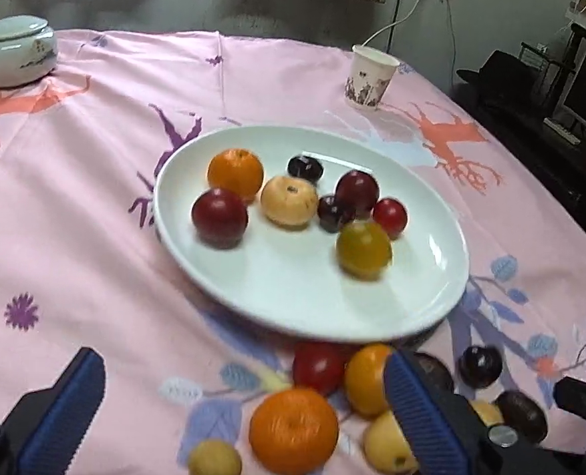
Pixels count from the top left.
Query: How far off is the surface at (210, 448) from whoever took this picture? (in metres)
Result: 0.175 m
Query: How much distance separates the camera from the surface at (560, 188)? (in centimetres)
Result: 96.2 cm
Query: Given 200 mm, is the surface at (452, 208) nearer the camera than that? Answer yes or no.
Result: No
